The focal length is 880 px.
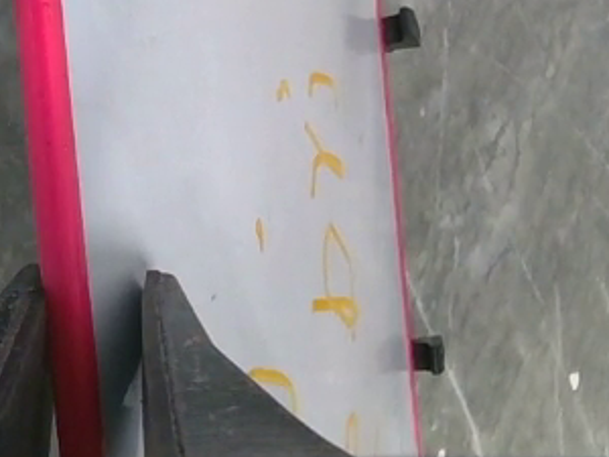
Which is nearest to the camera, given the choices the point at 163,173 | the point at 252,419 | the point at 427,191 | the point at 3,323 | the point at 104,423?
the point at 252,419

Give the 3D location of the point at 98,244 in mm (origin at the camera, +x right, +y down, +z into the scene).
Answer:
(-32, 3, 135)

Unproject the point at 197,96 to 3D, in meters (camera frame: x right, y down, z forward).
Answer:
(-0.022, -0.027, 0.177)

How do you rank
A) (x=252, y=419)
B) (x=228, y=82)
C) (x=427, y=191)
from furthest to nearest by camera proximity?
(x=427, y=191) → (x=228, y=82) → (x=252, y=419)

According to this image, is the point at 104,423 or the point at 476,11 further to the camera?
the point at 476,11

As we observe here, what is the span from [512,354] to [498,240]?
0.200 feet

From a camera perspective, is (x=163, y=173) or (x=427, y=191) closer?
(x=163, y=173)

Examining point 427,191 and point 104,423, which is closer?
point 104,423

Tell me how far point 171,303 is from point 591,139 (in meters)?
0.455

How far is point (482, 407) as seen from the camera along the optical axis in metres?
0.480

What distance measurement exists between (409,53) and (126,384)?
0.338 meters

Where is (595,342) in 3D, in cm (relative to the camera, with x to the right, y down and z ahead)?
(16.1, 6.4, 53.7)

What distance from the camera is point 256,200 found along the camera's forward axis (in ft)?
0.679

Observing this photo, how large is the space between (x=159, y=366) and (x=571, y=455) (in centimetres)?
46.7

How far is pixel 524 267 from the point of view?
1.642 ft

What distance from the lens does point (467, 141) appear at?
47.3 cm

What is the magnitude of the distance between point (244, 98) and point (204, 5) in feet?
0.090

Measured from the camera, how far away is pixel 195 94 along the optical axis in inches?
6.93

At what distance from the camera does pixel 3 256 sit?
31.9 centimetres

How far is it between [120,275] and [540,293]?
399mm

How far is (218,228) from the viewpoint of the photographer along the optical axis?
0.184 m

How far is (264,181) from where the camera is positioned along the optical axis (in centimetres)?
21.5

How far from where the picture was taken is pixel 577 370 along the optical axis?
1.729 ft
